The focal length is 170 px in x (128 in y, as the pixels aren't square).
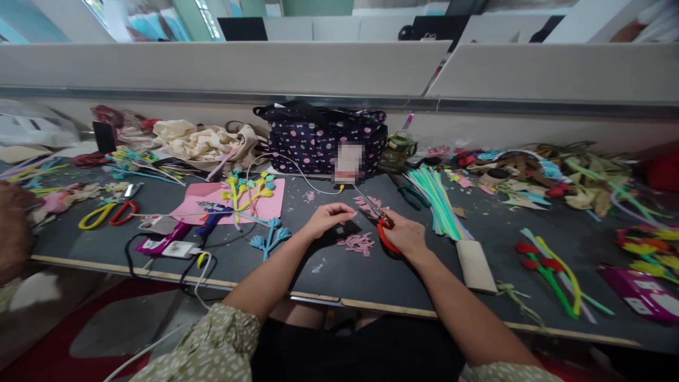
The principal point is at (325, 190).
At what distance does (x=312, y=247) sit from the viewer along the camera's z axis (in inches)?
15.46

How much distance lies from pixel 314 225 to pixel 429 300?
289 mm

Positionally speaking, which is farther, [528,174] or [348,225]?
[528,174]

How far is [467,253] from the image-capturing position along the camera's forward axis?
1.192 feet

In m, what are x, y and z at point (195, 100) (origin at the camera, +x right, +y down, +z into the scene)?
(-0.536, -0.491, 0.691)

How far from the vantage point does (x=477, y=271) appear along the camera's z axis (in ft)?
1.102

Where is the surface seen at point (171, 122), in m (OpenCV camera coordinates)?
(-0.491, -0.287, 0.535)

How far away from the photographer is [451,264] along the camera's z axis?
1.221 feet

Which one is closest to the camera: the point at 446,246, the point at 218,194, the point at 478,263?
the point at 478,263

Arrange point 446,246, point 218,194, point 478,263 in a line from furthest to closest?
point 218,194 > point 446,246 > point 478,263

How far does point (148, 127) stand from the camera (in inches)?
22.20

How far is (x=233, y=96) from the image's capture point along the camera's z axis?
0.675 meters

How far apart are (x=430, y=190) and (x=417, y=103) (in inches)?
12.64

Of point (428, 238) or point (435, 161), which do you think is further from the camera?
point (435, 161)

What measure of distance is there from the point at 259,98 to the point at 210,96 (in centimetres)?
19.7

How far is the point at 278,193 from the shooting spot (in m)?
0.533

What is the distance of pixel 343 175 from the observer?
536mm

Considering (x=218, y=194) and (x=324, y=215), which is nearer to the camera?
(x=324, y=215)

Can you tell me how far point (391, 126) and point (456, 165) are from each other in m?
0.384

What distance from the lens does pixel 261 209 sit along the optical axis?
19.09 inches

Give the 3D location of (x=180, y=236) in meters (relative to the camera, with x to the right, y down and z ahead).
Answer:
(-0.373, 0.156, 0.430)

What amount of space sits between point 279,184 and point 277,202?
0.094 m

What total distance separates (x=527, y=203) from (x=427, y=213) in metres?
0.332
